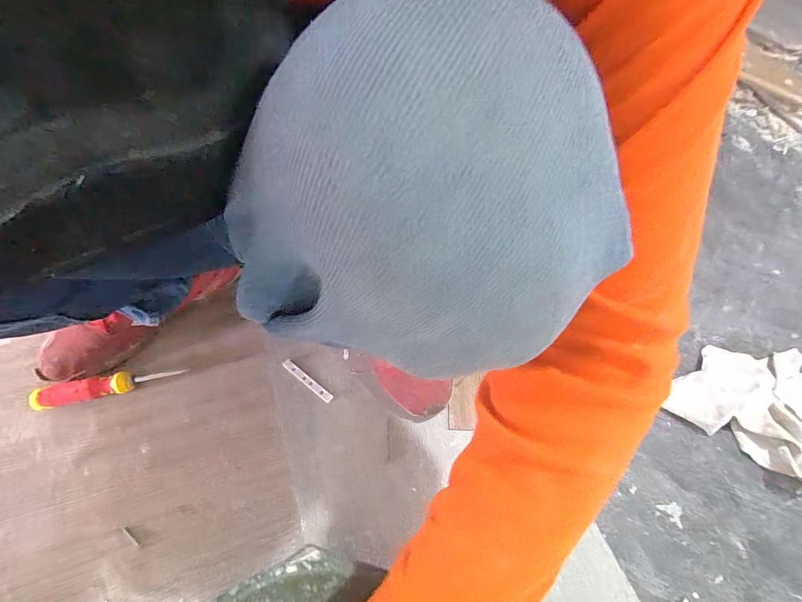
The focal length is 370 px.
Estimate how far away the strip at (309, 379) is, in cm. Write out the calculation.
Edge pixels: (283, 361), (331, 401)
Actual size parallel to the image plane: about 8.3 cm
Size in pixels = sqrt((331 - 283)^2 + (401 - 361)^2) = 62 px
Depth = focal length * actual size / size in pixels = 370 * 8.3 / 62 = 49.5 cm
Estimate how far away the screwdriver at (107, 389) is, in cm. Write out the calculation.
Edge pixels: (28, 402), (186, 369)
Actual size parallel to the image plane: about 20.4 cm
Size in pixels = sqrt((186 - 28)^2 + (402 - 369)^2) = 161 px
Depth = focal length * actual size / size in pixels = 370 * 20.4 / 161 = 46.9 cm
